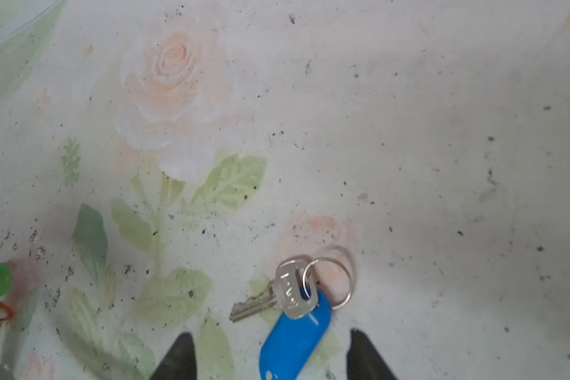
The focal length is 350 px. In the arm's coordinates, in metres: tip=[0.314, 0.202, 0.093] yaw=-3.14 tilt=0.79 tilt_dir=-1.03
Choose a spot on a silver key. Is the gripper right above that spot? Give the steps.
Silver key: pixel (267, 300)
Spot straight below the gripper: (347, 294)
Offset right in the picture ≈ -0.041 m
Offset up in the picture ≈ -0.006 m
Picture right, in the arm's axes = (cos(yaw), sin(yaw)) = (cos(-3.14), sin(-3.14)) = (-1.000, -0.002)
Picture up, in the arm's axes = (-sin(yaw), cos(yaw)) = (0.002, -1.000)
Move = offset right * picture right + offset up * picture up = -0.041 * (-1.000, -0.002) + (-0.006) * (0.002, -1.000) = (0.041, 0.006) m
Target = tip + move = (0.314, 0.202) + (0.041, 0.006) = (0.355, 0.208) m
Length of the move = sqrt(0.041^2 + 0.006^2) = 0.041 m
Lined up (within 0.02 m)? 0.041 >= 0.02, so no
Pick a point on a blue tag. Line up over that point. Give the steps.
Blue tag: pixel (295, 343)
Spot straight below the gripper: (347, 294)
Offset right in the picture ≈ -0.023 m
Offset up in the picture ≈ -0.021 m
Picture right, in the arm's axes = (cos(yaw), sin(yaw)) = (cos(-3.14), sin(-3.14)) = (-1.000, -0.002)
Picture up, in the arm's axes = (-sin(yaw), cos(yaw)) = (0.002, -1.000)
Move = offset right * picture right + offset up * picture up = -0.023 * (-1.000, -0.002) + (-0.021) * (0.002, -1.000) = (0.023, 0.021) m
Target = tip + move = (0.314, 0.202) + (0.023, 0.021) = (0.337, 0.223) m
Length of the move = sqrt(0.023^2 + 0.021^2) = 0.031 m
Lined up before the move (within 0.02 m)? 0.031 >= 0.02, so no
